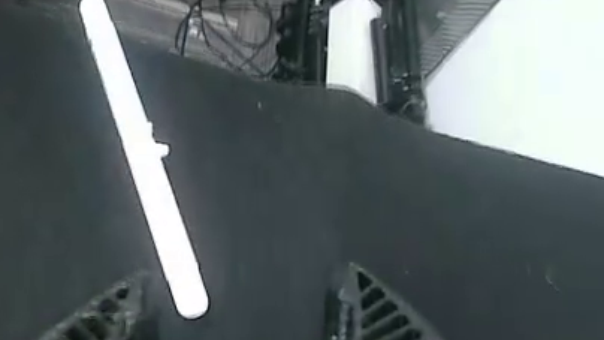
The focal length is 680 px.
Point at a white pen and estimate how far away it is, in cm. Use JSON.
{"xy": [141, 162], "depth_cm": 25.4}
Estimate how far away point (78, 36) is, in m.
0.274
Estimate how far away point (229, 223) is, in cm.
25.5
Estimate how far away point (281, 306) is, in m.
0.245
